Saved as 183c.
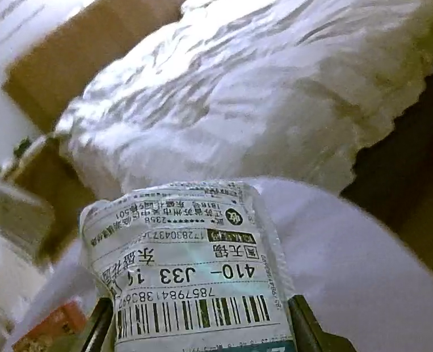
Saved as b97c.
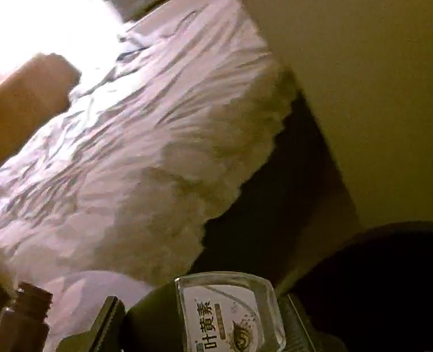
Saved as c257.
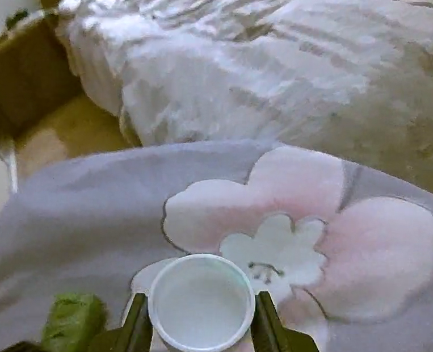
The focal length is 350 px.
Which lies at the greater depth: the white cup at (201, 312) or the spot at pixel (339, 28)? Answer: The spot at pixel (339, 28) is more distant.
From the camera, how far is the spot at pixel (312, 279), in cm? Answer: About 16.5 cm from the camera.
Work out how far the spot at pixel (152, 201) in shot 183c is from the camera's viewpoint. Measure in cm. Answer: Looks like 12.0 cm.
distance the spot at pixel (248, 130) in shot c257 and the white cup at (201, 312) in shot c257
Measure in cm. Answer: It comes to 29.3 cm.
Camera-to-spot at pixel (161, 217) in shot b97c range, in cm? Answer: Depth: 66.0 cm.
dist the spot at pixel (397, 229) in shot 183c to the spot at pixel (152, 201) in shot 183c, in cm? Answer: Just about 85.8 cm.
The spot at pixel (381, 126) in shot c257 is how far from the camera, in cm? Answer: It's roughly 36.2 cm from the lens.
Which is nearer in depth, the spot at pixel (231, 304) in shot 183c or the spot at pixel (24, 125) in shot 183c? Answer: The spot at pixel (231, 304) in shot 183c is nearer the lens.
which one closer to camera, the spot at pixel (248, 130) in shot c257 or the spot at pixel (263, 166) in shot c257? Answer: The spot at pixel (263, 166) in shot c257, I think.
